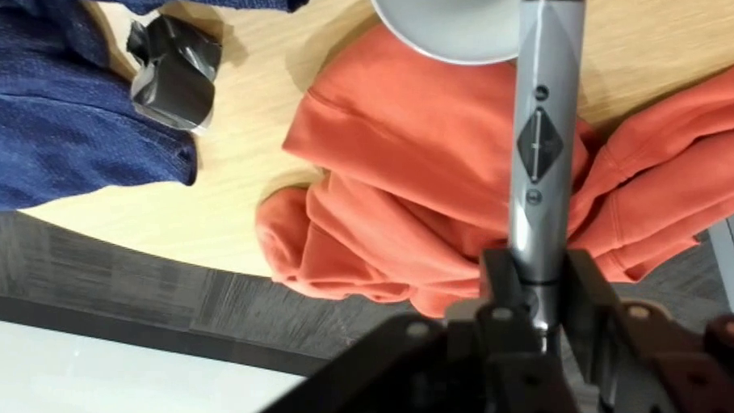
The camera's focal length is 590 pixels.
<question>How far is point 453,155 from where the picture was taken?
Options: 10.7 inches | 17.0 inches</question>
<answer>17.0 inches</answer>
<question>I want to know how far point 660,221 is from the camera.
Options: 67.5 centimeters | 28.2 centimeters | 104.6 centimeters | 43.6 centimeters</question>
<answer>43.6 centimeters</answer>
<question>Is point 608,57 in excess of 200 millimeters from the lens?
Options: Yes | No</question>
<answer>Yes</answer>
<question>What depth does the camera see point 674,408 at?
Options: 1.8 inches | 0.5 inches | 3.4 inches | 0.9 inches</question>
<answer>3.4 inches</answer>
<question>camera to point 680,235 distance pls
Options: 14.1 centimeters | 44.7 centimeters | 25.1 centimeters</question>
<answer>44.7 centimeters</answer>
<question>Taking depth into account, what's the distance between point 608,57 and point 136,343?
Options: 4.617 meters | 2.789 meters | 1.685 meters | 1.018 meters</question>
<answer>2.789 meters</answer>
